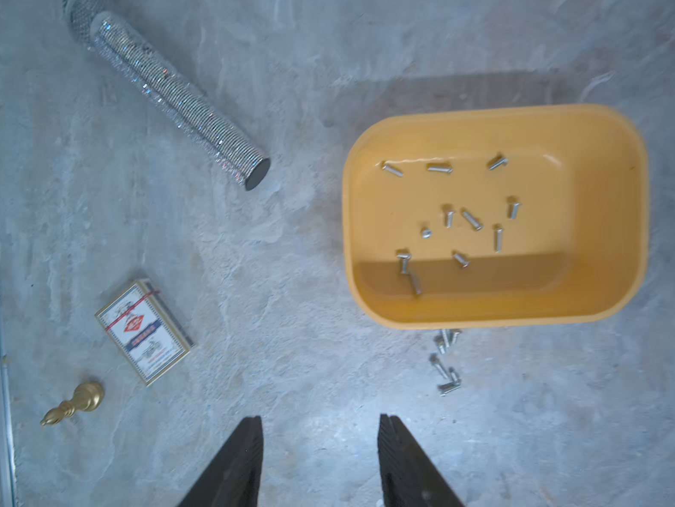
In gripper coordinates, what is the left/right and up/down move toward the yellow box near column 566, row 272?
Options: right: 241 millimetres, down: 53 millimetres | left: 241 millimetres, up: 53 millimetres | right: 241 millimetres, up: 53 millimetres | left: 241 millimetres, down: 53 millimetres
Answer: right: 241 millimetres, down: 53 millimetres
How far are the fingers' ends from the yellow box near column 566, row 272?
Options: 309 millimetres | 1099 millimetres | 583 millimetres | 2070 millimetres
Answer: 309 millimetres
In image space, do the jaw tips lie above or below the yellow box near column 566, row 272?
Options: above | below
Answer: below
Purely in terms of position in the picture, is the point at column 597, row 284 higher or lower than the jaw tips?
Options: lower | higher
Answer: higher
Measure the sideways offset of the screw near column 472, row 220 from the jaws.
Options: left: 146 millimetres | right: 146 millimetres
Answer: right: 146 millimetres
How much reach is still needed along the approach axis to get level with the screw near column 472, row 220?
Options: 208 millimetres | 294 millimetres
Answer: 208 millimetres
